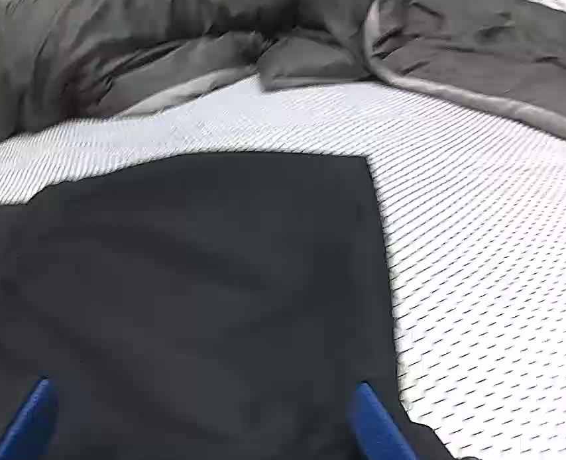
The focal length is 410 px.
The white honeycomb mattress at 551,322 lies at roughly 8.0 inches from the camera.
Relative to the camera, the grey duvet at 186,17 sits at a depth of 25.6 inches.
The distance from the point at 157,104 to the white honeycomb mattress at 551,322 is 24.2 inches.
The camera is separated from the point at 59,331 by 7.8 inches.
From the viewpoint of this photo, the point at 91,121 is 24.2 inches away.
